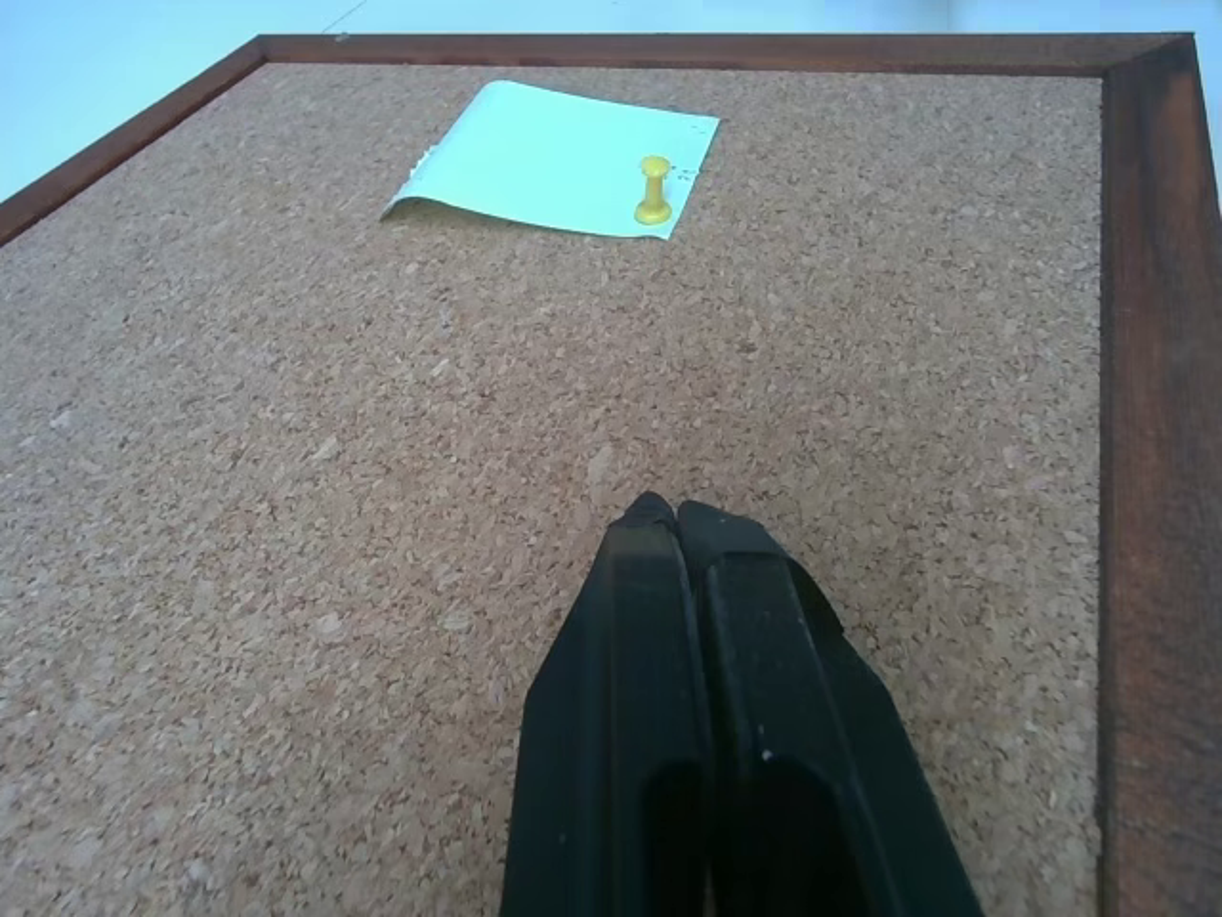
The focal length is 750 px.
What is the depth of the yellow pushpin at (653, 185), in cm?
15.2
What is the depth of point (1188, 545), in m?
0.095
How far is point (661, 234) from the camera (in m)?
0.158
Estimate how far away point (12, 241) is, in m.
0.199
